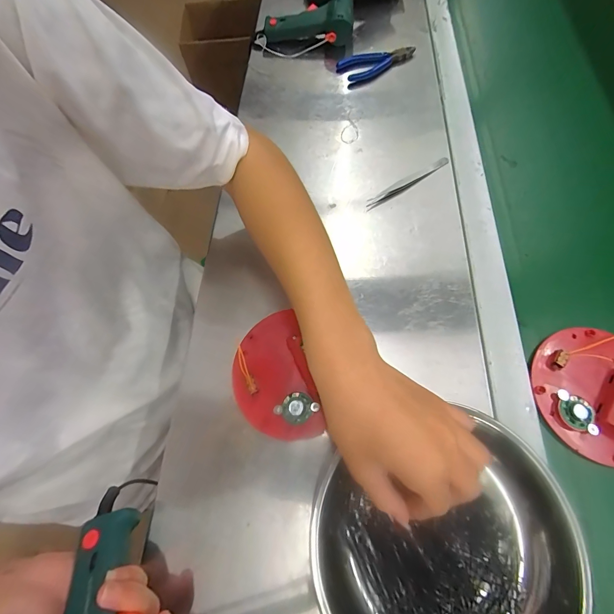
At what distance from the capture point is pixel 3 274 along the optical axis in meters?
0.23

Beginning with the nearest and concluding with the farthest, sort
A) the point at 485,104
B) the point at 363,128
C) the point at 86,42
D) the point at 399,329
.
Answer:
the point at 86,42 → the point at 399,329 → the point at 363,128 → the point at 485,104

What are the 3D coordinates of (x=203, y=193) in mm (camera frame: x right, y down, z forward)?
(-274, -307, 916)

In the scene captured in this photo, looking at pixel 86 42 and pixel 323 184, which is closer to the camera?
pixel 86 42

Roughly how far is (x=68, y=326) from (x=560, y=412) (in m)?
0.45

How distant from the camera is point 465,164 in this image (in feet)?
1.39

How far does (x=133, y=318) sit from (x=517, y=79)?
1.24 meters

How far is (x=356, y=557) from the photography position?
28.4 centimetres

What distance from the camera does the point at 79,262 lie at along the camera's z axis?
32.6 centimetres

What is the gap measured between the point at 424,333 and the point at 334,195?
0.657 feet

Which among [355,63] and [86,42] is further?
[355,63]

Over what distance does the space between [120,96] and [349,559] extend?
14.87 inches

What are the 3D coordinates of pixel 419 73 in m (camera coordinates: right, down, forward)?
(0.175, -0.363, 0.498)

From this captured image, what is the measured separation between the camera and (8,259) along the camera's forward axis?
0.770 feet

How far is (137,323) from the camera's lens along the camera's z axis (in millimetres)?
405

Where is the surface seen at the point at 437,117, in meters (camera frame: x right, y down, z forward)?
(0.185, -0.268, 0.456)

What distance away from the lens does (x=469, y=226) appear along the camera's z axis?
1.288 ft

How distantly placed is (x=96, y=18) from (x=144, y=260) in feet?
0.84

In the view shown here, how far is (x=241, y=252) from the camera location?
0.48 metres

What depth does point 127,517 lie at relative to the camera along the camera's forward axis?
29.5 cm

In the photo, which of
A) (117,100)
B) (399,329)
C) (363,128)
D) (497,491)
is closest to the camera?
(117,100)

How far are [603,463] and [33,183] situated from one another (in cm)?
50.7

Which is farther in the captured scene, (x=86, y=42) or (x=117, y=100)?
(x=117, y=100)
